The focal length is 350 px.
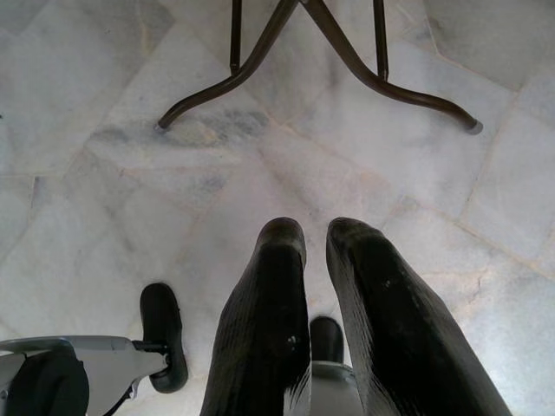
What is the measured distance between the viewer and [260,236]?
8.7cm

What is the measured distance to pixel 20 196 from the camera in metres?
0.752

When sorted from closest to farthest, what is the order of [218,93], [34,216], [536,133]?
1. [218,93]
2. [536,133]
3. [34,216]

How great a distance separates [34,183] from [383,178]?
73.5 cm

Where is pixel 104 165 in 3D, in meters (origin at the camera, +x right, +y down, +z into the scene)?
(-0.369, -0.087, 0.742)

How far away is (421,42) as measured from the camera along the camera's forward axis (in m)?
0.718

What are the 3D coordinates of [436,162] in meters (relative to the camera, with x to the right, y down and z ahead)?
(0.303, -0.084, 0.670)

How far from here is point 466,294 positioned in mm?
622

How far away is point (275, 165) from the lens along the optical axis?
27.47 inches

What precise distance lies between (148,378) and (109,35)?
2.516ft

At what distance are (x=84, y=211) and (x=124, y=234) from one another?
4.13 inches

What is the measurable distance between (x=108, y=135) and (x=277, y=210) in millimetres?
408

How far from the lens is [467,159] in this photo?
0.666 metres

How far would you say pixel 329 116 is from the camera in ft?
2.314

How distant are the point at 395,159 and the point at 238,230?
1.095 ft

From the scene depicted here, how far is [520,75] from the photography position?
2.257ft

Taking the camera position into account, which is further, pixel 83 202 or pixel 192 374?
pixel 83 202

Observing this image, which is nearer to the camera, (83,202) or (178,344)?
(178,344)

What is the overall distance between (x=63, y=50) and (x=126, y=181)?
402 millimetres

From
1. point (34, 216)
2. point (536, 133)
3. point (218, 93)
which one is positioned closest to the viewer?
point (218, 93)

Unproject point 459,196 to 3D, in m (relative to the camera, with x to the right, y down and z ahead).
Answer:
(0.339, -0.019, 0.655)

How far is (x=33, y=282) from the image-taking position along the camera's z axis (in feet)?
2.326

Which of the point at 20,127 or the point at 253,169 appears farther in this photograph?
the point at 20,127
